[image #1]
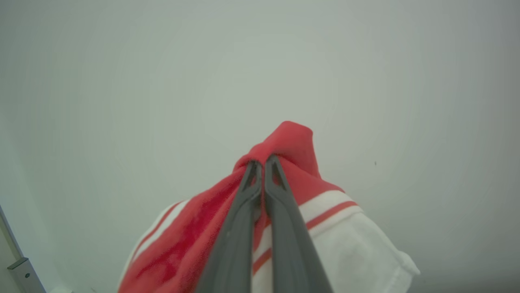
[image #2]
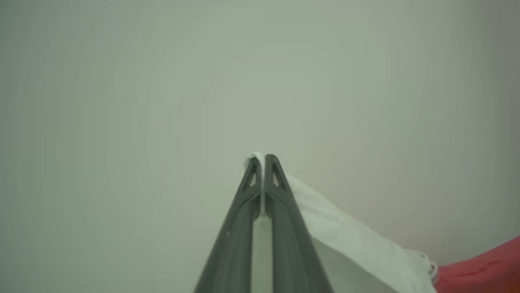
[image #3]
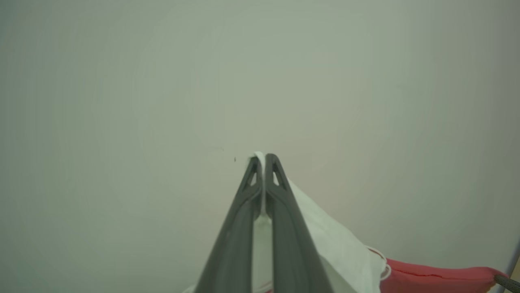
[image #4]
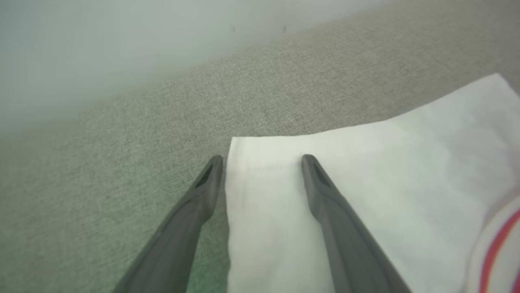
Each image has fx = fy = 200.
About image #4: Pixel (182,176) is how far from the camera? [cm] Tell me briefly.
10.7 centimetres from the camera.
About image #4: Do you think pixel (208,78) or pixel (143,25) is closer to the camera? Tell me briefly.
It's pixel (208,78).
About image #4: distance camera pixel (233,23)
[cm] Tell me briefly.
Around 27.6 centimetres.
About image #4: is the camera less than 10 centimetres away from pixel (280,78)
No
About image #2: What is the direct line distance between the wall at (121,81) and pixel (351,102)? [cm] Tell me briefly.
Around 40.5 centimetres.
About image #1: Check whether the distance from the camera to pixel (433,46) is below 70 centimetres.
Yes
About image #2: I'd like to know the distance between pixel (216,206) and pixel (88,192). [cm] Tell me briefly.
roughly 16.3 centimetres
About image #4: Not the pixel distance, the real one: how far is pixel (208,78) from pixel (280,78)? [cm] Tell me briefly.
About 5.3 centimetres.
